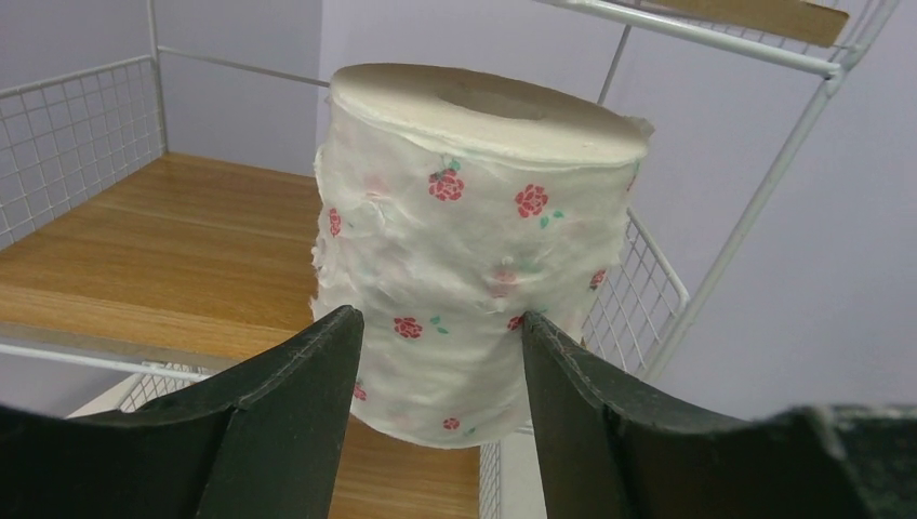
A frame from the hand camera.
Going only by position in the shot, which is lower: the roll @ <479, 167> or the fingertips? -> The fingertips.
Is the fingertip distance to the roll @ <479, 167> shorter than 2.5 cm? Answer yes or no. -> No.
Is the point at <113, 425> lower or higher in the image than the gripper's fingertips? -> Lower.
